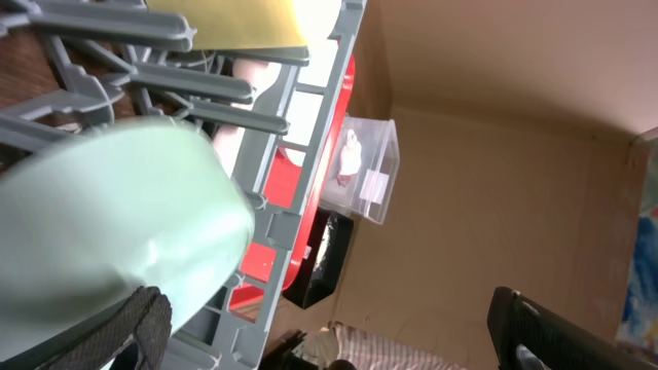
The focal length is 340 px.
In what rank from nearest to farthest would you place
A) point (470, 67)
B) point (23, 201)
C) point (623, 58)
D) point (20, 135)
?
point (23, 201) < point (20, 135) < point (623, 58) < point (470, 67)

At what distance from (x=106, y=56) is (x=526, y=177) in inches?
44.17

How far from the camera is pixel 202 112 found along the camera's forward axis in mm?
239

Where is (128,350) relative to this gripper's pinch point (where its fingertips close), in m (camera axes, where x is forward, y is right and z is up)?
(-0.015, -0.048, -0.007)

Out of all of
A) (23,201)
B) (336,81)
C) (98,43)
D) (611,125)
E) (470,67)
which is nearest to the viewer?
(23,201)

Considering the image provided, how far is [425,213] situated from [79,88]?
1.03 meters

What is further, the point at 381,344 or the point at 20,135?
the point at 381,344

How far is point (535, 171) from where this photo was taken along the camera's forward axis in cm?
102.2

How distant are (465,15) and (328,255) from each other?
0.59m

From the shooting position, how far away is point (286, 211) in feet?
0.88

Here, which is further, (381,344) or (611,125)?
(381,344)

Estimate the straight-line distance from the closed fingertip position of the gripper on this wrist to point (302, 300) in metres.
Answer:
0.53

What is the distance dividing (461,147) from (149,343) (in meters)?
1.12

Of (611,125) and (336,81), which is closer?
(336,81)

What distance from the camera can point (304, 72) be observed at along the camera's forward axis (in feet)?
0.95

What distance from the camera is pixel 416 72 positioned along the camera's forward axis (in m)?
0.92

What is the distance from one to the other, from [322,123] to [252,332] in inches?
6.89

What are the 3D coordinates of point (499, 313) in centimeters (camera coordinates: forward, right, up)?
(9.0, 4.6, -3.5)

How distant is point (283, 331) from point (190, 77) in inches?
22.54

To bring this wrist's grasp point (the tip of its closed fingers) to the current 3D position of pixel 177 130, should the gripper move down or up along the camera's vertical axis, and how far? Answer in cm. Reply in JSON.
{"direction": "up", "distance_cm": 5.5}

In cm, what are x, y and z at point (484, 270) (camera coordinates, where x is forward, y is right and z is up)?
(101.6, 47.6, -26.1)

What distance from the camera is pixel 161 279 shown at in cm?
11.7

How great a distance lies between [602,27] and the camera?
1.958ft

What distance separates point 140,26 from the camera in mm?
124

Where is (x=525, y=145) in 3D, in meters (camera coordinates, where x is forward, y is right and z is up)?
(1.039, 0.616, 0.126)

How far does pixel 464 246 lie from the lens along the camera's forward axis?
104.2cm

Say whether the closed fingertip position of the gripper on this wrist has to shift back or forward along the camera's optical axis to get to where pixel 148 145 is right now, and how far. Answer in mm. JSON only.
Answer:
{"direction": "forward", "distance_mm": 20}
